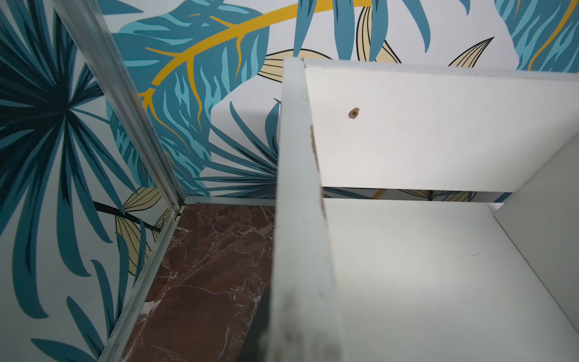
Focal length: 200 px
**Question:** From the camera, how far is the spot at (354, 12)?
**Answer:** Depth: 283 millimeters.

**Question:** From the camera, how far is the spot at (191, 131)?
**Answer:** Depth: 405 millimeters.

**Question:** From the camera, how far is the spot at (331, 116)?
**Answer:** Depth: 124 millimeters.

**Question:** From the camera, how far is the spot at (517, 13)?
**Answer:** Depth: 284 millimeters.

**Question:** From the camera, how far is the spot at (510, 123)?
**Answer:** Depth: 129 millimeters.

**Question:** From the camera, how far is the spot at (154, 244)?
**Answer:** Depth: 466 millimeters.

